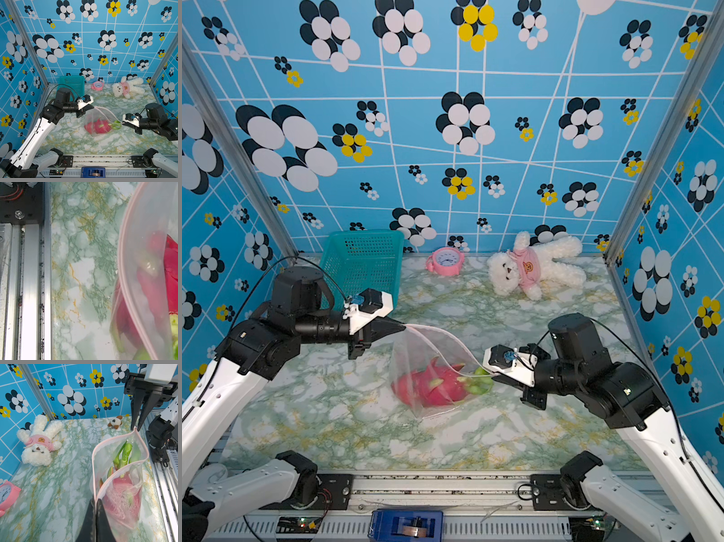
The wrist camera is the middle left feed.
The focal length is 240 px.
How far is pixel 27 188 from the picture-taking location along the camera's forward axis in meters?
0.49

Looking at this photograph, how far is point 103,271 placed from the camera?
420 millimetres

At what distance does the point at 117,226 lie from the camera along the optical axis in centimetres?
45.8

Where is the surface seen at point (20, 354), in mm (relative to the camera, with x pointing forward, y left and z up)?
(376, 87, -108)

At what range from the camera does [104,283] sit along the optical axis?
1.347 ft

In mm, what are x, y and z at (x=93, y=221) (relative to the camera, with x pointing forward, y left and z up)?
(466, -13, 84)

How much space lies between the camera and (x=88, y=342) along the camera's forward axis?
1.218 feet

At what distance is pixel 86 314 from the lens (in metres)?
0.39

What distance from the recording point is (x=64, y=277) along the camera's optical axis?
421 millimetres

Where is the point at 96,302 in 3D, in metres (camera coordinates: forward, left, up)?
(0.398, -0.015, -0.047)

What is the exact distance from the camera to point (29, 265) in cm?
43.7

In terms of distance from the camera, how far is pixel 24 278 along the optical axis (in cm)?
42.8
